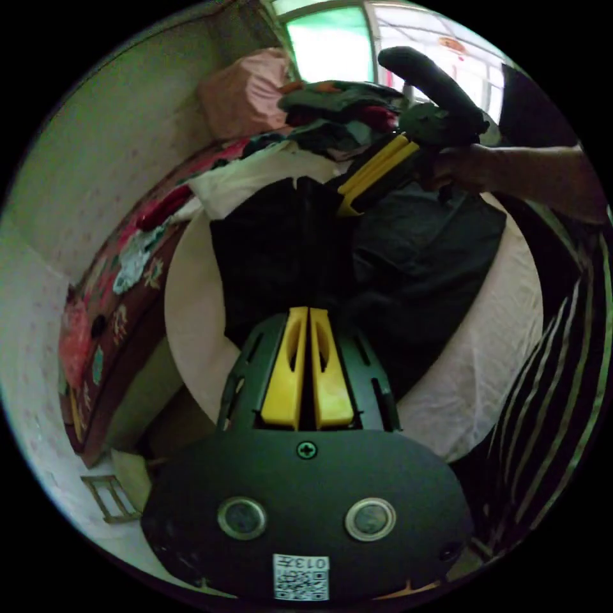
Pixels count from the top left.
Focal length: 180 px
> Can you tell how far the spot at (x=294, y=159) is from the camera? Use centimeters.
40.9 centimeters.
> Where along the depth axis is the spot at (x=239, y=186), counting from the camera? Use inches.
14.4 inches.
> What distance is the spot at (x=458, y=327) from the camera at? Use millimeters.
243 millimeters.
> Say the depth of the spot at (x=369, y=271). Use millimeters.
300 millimeters.
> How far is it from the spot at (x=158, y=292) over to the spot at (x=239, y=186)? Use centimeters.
47.9 centimeters.
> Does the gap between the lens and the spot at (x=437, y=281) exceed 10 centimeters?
Yep.
